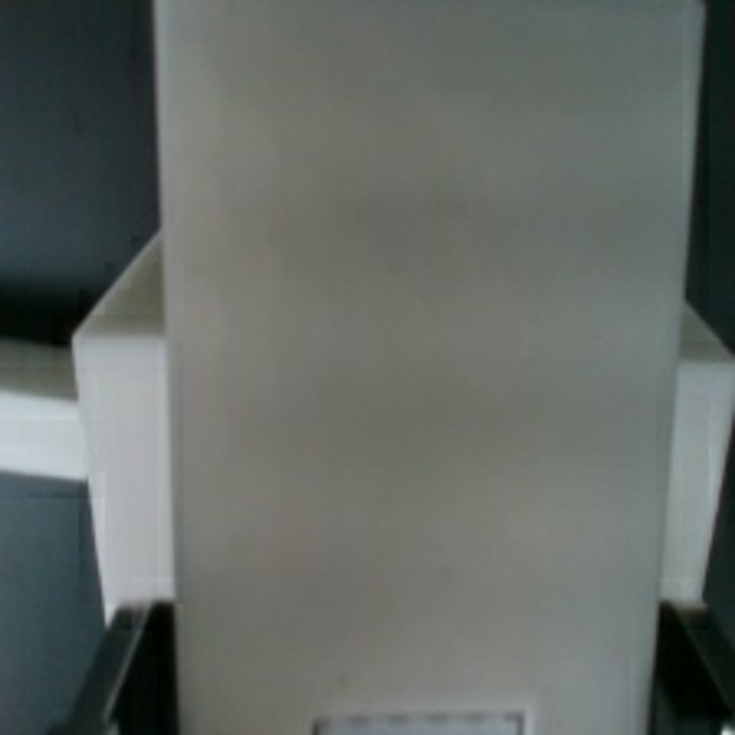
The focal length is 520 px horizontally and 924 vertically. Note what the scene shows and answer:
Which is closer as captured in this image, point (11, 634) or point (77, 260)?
point (77, 260)

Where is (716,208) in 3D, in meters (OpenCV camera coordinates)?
(0.145, -0.036, 0.220)

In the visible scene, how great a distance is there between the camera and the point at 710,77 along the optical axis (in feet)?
0.684

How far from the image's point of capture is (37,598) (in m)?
0.266

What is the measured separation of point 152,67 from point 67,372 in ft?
0.287

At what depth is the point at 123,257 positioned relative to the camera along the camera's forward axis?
229 millimetres

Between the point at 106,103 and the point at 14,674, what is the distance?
0.185m

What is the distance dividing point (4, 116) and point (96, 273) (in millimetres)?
50

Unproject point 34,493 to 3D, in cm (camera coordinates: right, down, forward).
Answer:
(-16.4, 3.6, 25.3)

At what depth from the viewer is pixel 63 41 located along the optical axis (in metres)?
0.211

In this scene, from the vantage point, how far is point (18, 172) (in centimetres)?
22.2

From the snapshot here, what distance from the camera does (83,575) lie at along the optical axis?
0.262 meters

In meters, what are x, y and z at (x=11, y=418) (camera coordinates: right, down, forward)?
(-0.158, 0.014, 0.227)

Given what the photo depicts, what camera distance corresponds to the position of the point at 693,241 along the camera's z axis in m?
0.223

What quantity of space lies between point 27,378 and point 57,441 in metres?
0.022

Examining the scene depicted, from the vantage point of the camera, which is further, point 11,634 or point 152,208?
point 11,634

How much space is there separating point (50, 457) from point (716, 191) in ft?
0.962

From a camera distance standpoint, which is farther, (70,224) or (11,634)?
(11,634)

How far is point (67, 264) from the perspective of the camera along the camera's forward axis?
230 millimetres

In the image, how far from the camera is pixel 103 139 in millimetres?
219

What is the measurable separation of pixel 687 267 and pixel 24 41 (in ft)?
0.930
